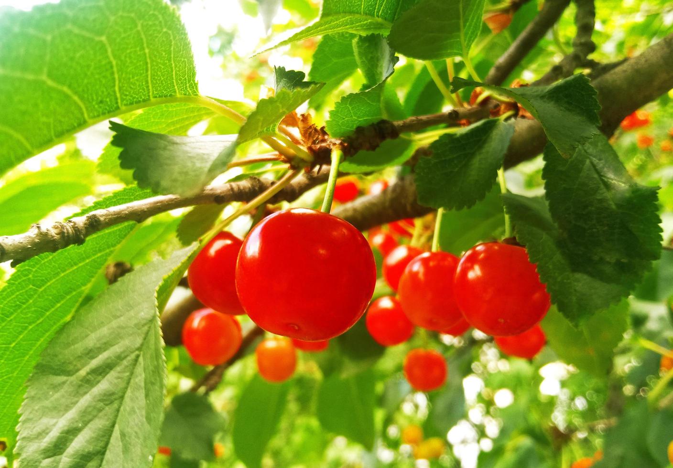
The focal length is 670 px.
Question: How wide do my fingers need to spread to hold the ripe red cherry at 305,275?
[A] 0.8 in
[B] 0.4 in
Answer: [A] 0.8 in

Question: From where this photo was taken, how far away is the ripe red cherry at 305,275?
[A] 2.1 in
[B] 1.1 in
[C] 4.2 in
Answer: [C] 4.2 in

